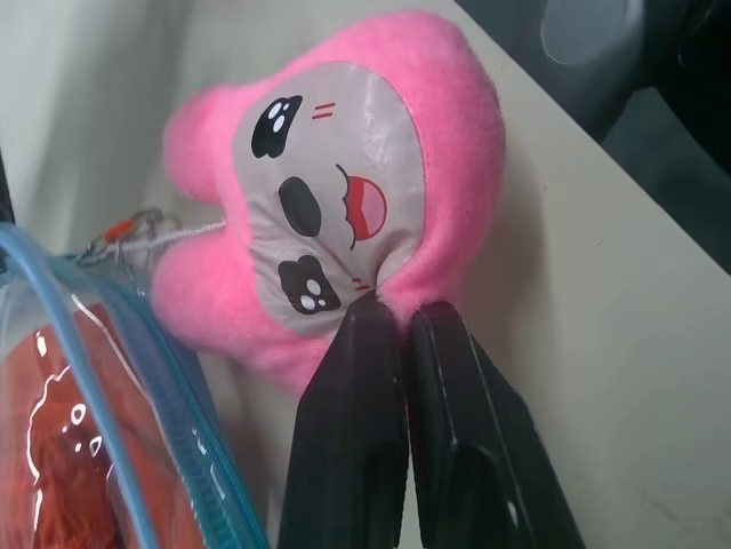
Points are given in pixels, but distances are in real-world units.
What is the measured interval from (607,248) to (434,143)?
0.091 meters

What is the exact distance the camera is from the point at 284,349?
0.120 m

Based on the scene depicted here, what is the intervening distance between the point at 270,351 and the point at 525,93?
0.440 feet

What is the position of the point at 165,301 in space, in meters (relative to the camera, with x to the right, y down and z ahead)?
(-0.063, 0.008, 0.141)

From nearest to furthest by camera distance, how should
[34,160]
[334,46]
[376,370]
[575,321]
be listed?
[376,370], [334,46], [575,321], [34,160]

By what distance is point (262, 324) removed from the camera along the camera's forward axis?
0.384ft

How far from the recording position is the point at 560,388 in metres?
0.134

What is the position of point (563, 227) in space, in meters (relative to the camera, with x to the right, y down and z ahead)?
(0.066, -0.016, 0.150)

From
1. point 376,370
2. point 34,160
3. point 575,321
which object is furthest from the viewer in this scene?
point 34,160

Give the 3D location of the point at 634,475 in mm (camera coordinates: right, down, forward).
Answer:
(74, 55, 122)

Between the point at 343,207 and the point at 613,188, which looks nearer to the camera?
the point at 343,207

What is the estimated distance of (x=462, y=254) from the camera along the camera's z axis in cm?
8.6

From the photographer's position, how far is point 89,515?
12.8cm

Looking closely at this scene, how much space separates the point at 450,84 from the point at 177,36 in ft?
0.797

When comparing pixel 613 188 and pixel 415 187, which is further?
pixel 613 188

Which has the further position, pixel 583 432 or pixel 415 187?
pixel 583 432

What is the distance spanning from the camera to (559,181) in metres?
0.156

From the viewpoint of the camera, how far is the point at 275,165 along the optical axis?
0.102m

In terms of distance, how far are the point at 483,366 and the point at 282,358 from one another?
6.7 centimetres

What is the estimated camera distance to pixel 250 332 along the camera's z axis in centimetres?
12.1

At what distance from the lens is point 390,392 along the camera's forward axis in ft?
0.211

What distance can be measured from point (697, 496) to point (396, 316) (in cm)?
10.0
